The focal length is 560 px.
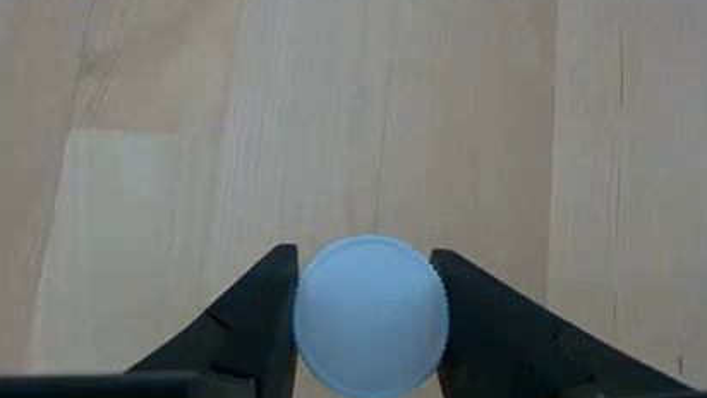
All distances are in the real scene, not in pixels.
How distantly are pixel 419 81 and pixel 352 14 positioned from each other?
1.12 inches

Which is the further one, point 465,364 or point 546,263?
point 546,263

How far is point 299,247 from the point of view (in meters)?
0.153

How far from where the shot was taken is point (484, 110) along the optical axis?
0.157m

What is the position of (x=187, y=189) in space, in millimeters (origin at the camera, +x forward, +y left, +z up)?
(156, 47, 3)

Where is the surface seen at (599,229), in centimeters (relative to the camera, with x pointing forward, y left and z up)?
(15.2, -6.5, -0.8)

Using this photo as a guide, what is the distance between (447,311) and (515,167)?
75 millimetres

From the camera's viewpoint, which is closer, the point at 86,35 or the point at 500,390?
the point at 500,390

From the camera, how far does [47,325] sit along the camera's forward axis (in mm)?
152

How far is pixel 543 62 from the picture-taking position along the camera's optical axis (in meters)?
0.159

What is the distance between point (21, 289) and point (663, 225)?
0.582ft

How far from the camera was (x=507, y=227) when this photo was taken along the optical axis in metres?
0.152

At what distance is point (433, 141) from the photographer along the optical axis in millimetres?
156

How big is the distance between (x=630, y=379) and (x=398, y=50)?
0.385 ft

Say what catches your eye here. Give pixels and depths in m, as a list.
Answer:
- white-capped medicine bottle (369,316): 0.090 m

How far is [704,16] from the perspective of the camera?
6.27 inches

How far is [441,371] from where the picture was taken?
96 millimetres
